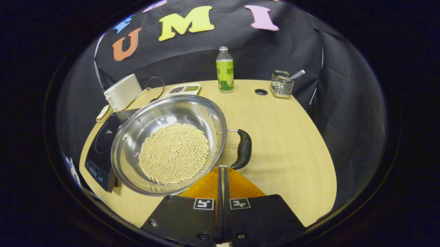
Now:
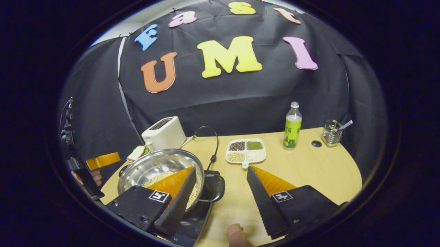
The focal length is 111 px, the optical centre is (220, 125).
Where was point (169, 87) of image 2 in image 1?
[132, 53]
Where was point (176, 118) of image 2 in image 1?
[132, 75]
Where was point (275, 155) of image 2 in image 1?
[207, 96]
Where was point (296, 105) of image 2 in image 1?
[225, 48]
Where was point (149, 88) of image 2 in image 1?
[116, 58]
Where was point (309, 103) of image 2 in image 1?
[266, 59]
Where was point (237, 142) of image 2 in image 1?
[178, 87]
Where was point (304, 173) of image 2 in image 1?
[228, 113]
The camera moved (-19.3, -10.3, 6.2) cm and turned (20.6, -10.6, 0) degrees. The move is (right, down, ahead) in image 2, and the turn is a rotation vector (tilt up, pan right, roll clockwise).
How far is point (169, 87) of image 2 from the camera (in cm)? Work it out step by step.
Match in image 1: (132, 53)
Lens distortion: too large to triangulate
Estimated depth ≈ 62.7 cm
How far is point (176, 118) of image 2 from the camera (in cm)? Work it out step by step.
Match in image 1: (132, 75)
Lens distortion: too large to triangulate
Estimated depth ≈ 55.5 cm
